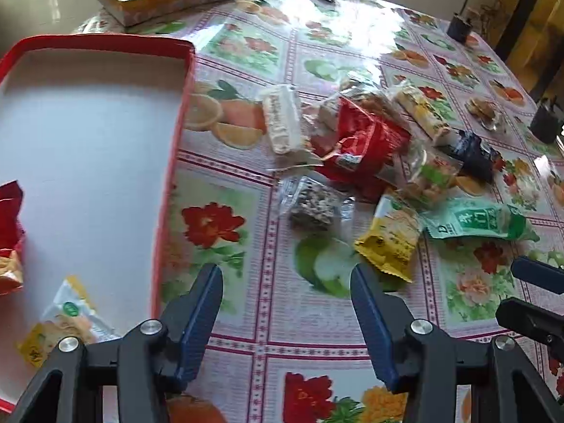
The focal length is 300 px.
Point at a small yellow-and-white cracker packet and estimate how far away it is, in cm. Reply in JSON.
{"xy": [63, 321], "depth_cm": 11.4}
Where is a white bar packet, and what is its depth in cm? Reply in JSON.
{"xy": [282, 119], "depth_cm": 24.5}
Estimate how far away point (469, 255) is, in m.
0.22
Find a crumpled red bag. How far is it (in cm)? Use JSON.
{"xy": [359, 150], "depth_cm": 22.8}
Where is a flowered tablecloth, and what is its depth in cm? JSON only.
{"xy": [241, 164], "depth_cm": 22.7}
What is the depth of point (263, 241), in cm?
20.1
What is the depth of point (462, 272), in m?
0.21
